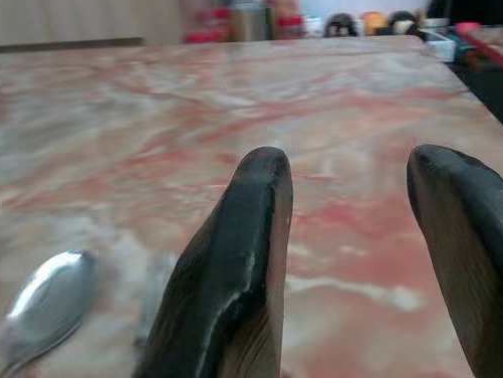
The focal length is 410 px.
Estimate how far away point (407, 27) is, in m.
1.341
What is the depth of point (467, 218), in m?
0.068
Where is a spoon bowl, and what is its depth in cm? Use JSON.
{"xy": [49, 301], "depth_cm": 20.0}
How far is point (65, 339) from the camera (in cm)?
19.7
